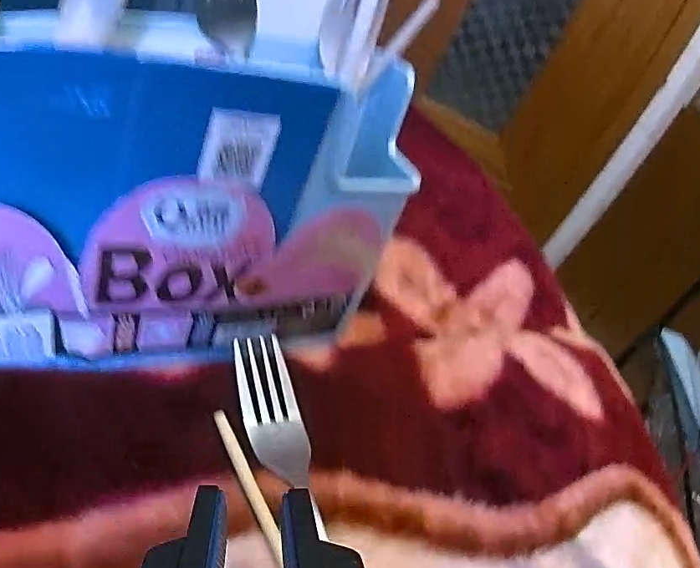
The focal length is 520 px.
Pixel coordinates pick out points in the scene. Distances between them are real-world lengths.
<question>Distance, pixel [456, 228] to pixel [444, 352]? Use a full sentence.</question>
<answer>The distance of pixel [456, 228] from pixel [444, 352] is about 12.5 centimetres.</answer>
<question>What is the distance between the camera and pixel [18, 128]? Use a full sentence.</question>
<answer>The depth of pixel [18, 128] is 10.9 centimetres.</answer>
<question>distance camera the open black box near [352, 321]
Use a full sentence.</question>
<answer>I can't answer that: there isn't an open black box in the photo.</answer>
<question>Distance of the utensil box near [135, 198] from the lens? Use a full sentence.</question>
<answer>Relative to the camera, the utensil box near [135, 198] sits at a depth of 13.6 centimetres.</answer>
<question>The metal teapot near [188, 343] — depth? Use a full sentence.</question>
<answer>I don't see any metal teapot in this image.</answer>
